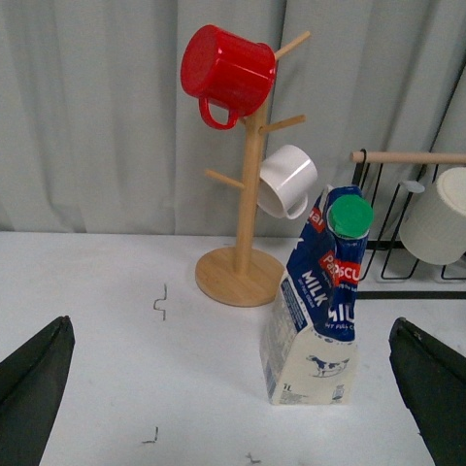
**Should you shift left or right to be lined up with the milk at pixel x=320, y=302?
[a] right [b] left**
a

**How far in front of the end effector tip, along its axis, is the milk at pixel x=320, y=302?
[a] 17.0 centimeters [b] 29.3 centimeters**
a

